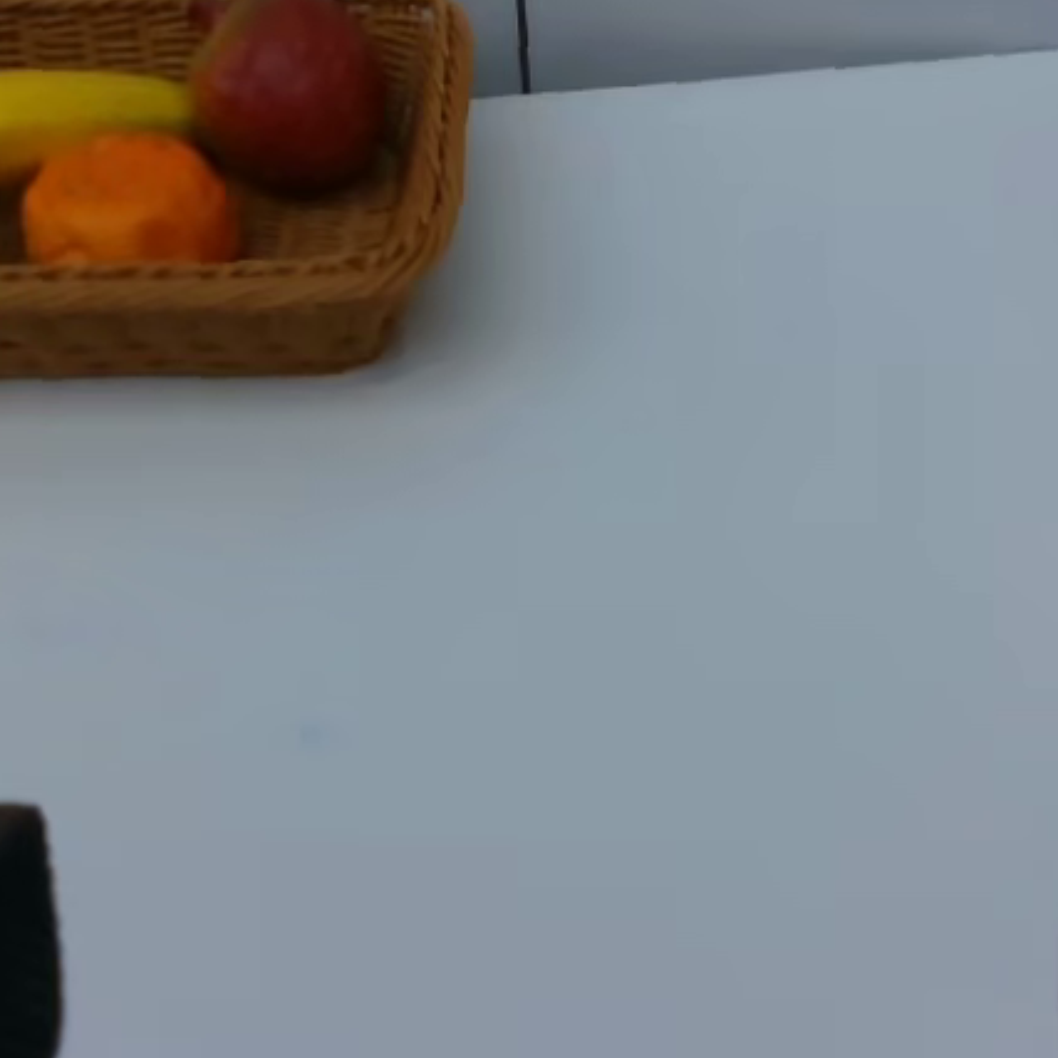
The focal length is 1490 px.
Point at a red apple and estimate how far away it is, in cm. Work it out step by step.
Position in the image: (288, 80)
Edge pixels: (201, 51), (385, 125)
Apparent size = √((385 - 201)² + (125 - 51)²) = 198 px
Real size ≈ 7.6 cm
Depth = focal length · real size / apparent size = 1490 · 7.6 / 198 = 57.2 cm
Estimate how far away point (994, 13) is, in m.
0.68
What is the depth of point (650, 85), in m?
0.68
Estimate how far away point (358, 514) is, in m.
0.51
